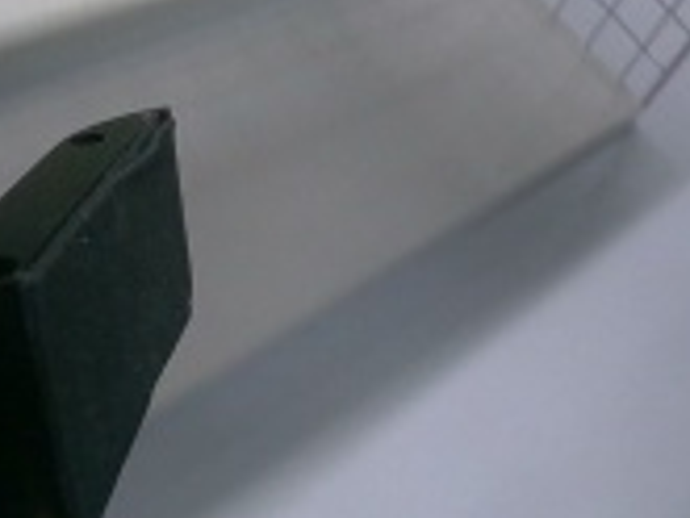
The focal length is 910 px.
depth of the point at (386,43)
16.6 inches
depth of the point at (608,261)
16.0 inches
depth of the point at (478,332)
14.5 inches
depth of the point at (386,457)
13.1 inches
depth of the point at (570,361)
14.7 inches
